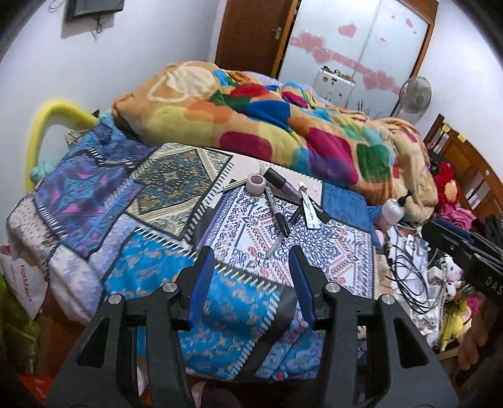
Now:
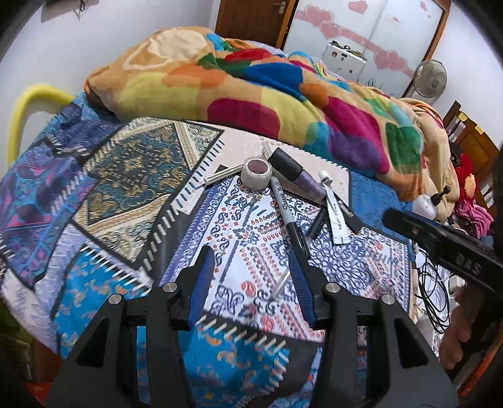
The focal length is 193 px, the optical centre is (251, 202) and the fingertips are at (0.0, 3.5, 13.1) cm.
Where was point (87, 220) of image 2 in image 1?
[139, 211]
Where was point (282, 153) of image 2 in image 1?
[272, 171]
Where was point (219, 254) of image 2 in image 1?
[234, 230]
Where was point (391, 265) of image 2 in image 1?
[355, 246]
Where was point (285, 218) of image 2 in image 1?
[274, 212]
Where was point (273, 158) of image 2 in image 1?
[267, 174]
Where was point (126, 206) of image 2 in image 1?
[170, 203]
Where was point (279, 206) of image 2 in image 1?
[271, 204]
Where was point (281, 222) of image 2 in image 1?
[272, 214]
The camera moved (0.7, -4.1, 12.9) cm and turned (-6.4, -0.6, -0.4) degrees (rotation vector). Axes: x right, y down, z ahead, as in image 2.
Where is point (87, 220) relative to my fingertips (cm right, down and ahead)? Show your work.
In image 1: (139, 211)
Lens distortion: too large to triangulate
Depth ≈ 17.3 cm
Right of the camera ≈ -20.2 cm
Down from the camera ≈ 2.3 cm
From the fingertips = (right, down, depth) − fingertips = (-20.2, 2.3, 17.3) − (0.0, 3.5, 13.1) = (-20.2, -1.2, 4.2) cm
Between the fingers? no
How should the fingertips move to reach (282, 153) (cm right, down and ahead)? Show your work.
In image 1: (272, 171)
Lens distortion: small
With the camera's turn undone = (272, 171) rotated by (6.4, 0.6, 0.4) degrees = (275, 148)
Disparity in x = 275 − 282 = -7 px, too small to triangulate
Depth ≈ 23.5 cm
Right of the camera = (x − centre x) × depth / focal length = (282 − 251) × 23.5 / 193 = 3.8 cm
Down from the camera = (y − centre y) × depth / focal length = (153 − 202) × 23.5 / 193 = -6.0 cm
From the fingertips = (right, down, depth) − fingertips = (3.8, -6.0, 23.5) − (0.0, 3.5, 13.1) = (3.8, -9.5, 10.4) cm
Between the fingers? no
